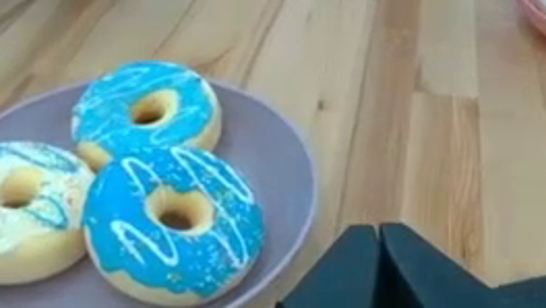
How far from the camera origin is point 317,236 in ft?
1.148

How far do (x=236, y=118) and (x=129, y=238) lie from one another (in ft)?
0.421

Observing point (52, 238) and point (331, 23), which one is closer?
point (52, 238)

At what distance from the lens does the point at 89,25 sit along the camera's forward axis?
52.4 centimetres

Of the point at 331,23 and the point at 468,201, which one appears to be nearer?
the point at 468,201

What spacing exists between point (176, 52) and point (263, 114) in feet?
0.418

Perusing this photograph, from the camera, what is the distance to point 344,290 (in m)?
0.079

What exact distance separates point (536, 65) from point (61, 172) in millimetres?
332

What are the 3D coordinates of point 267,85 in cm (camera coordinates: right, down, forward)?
(-0.3, -4.7, 45.8)

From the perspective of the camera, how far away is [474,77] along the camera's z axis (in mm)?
460

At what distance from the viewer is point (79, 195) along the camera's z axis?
32.8 centimetres

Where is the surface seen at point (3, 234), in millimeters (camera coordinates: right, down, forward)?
(-119, 35, 306)

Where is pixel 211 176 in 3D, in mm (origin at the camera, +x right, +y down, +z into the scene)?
(-29, 11, 330)

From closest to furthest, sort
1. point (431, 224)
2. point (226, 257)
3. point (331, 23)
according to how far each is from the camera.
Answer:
point (226, 257), point (431, 224), point (331, 23)

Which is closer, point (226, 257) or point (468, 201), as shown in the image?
point (226, 257)

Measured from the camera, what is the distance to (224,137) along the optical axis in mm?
397

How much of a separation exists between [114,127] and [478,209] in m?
0.203

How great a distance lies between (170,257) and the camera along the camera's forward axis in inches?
11.56

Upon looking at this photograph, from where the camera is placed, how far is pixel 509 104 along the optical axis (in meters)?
0.436

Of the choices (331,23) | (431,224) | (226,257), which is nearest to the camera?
(226,257)

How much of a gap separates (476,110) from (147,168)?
8.84 inches

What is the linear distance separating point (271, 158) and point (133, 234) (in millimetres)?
107

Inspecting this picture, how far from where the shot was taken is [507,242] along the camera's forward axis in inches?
13.54
